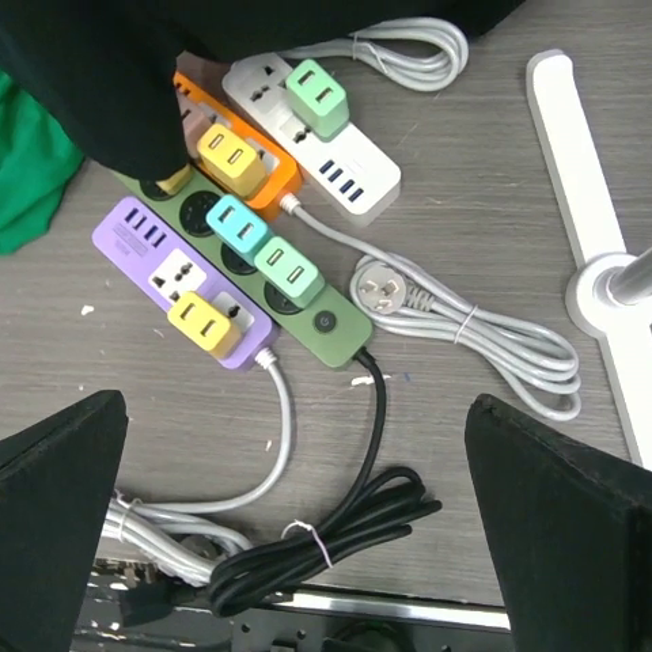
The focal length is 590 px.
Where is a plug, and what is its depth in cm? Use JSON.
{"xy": [315, 94], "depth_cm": 39.2}
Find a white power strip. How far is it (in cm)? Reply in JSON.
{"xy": [351, 170], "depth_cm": 42.8}
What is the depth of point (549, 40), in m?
0.452
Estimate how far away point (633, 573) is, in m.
0.073
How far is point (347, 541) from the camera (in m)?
0.381
